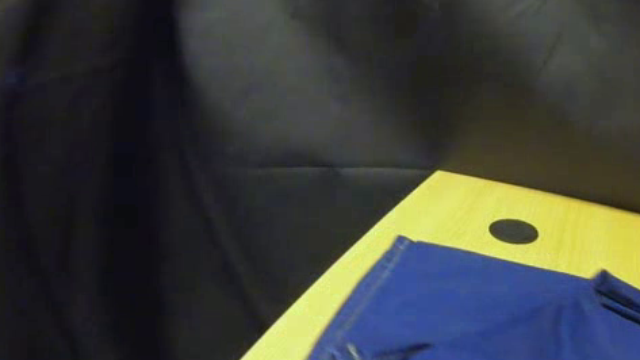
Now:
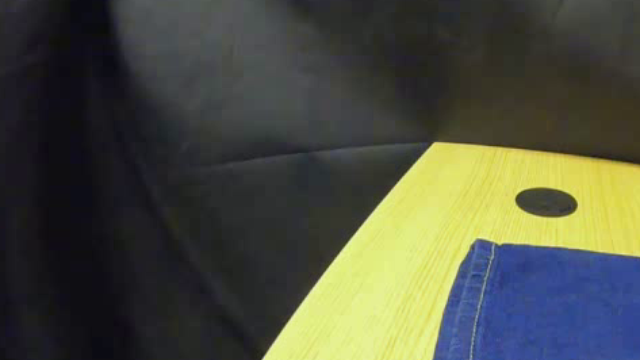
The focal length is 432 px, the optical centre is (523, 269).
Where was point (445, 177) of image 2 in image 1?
[438, 203]
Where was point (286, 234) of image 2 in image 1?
[304, 233]
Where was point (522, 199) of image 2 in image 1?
[495, 227]
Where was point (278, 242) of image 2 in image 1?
[297, 239]
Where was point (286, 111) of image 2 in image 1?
[317, 132]
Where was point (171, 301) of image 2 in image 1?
[197, 276]
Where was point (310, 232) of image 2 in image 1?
[325, 234]
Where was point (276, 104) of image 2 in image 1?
[310, 125]
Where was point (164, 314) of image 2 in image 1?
[190, 287]
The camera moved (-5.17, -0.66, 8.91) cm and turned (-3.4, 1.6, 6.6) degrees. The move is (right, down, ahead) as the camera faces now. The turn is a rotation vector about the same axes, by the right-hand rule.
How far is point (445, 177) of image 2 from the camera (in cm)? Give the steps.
Same point in image 1: (438, 203)
Lens distortion: too large to triangulate
Depth by eye: about 40.1 cm
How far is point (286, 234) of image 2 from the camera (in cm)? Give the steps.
Same point in image 1: (304, 233)
Lens distortion: too large to triangulate
Depth by eye: about 46.0 cm
